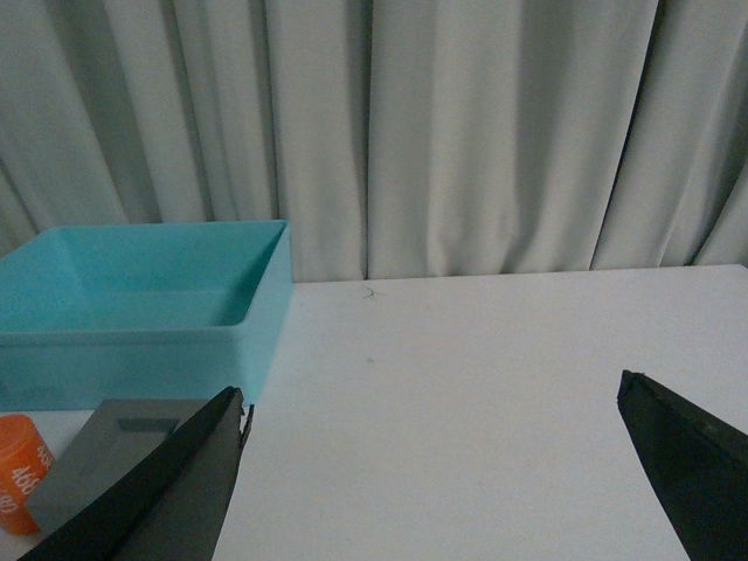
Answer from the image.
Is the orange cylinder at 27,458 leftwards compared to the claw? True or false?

True

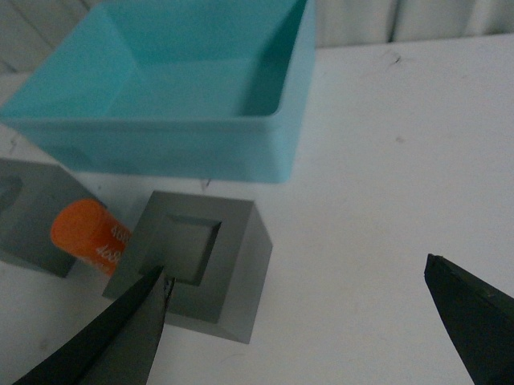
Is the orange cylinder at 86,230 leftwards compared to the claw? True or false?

True

